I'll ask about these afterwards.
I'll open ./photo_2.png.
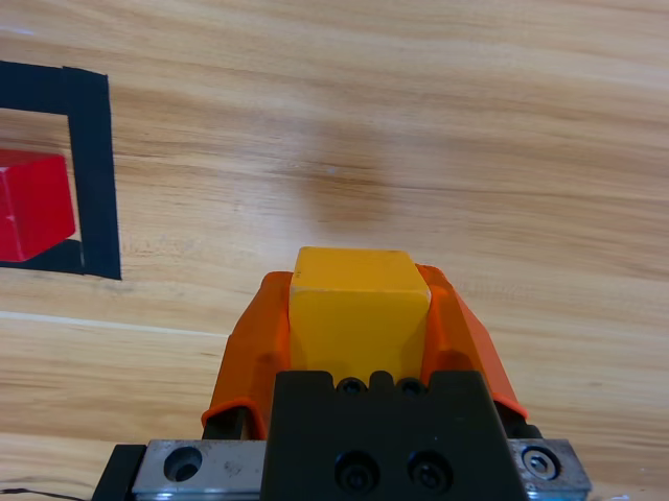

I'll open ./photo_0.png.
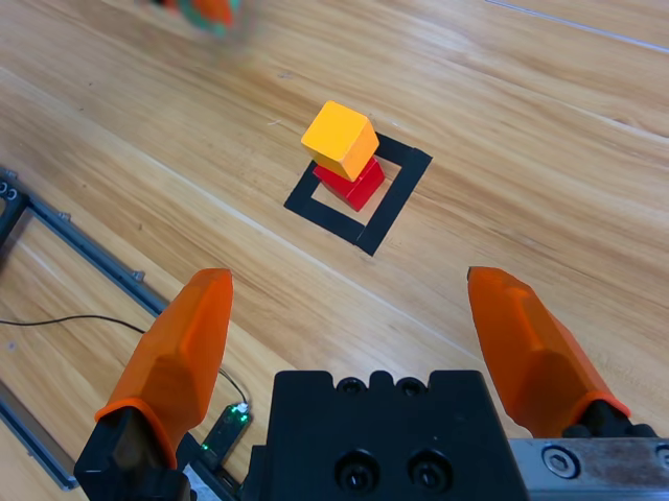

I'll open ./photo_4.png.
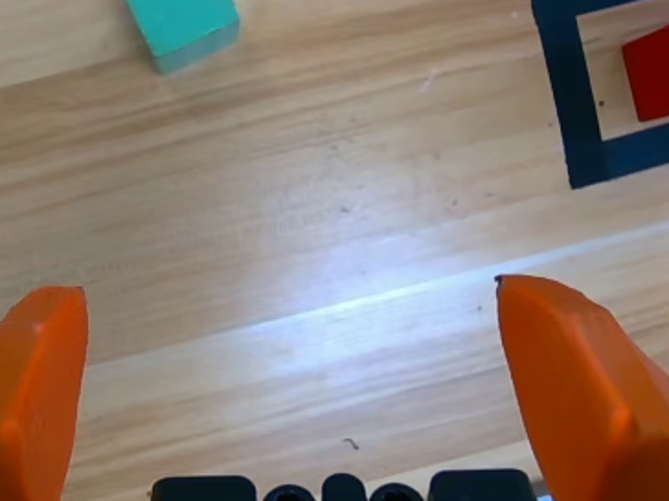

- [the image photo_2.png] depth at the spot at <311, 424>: 0.072 m.
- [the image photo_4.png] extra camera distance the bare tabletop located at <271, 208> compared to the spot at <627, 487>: 0.248 m.
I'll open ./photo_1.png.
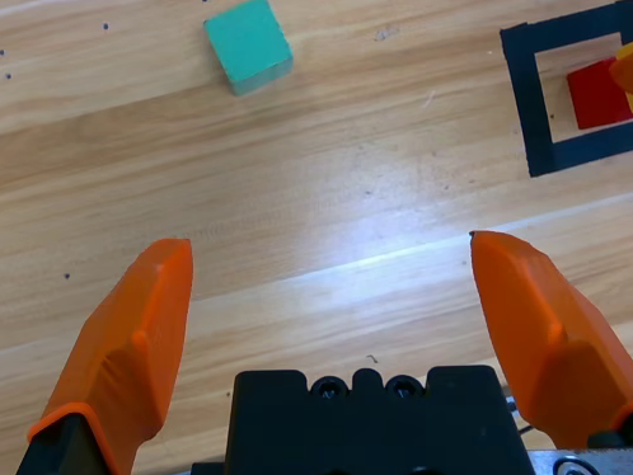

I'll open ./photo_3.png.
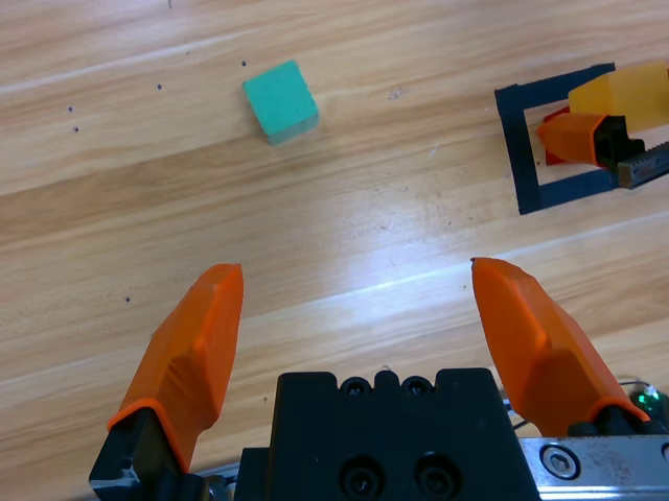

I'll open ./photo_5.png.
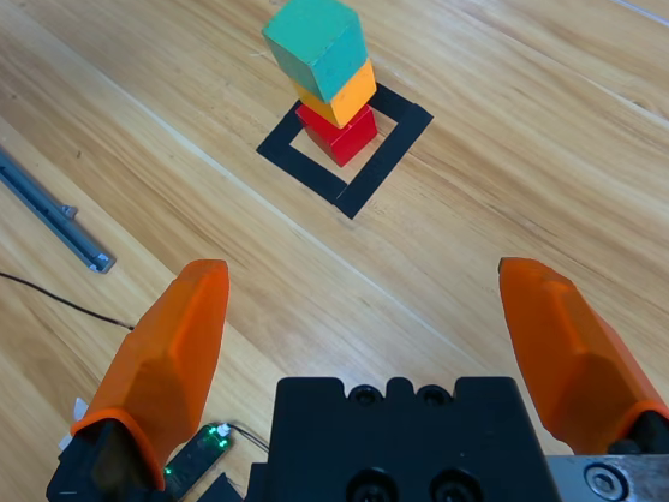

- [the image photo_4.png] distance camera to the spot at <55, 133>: 0.331 m.
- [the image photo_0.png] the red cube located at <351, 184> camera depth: 0.333 m.
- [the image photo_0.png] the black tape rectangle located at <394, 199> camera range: 0.362 m.
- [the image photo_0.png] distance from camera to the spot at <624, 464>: 0.072 m.
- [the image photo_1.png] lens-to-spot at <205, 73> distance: 0.326 m.
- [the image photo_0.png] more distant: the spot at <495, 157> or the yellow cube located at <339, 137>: The spot at <495, 157>.
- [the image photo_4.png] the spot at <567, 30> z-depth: 0.370 m.
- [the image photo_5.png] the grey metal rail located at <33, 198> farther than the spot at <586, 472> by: 0.331 m.
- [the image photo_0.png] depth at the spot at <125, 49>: 0.497 m.
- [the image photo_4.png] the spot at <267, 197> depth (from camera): 0.350 m.
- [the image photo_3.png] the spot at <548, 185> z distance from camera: 0.336 m.
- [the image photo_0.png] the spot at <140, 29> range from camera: 0.496 m.
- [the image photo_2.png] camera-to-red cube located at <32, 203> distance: 0.178 m.
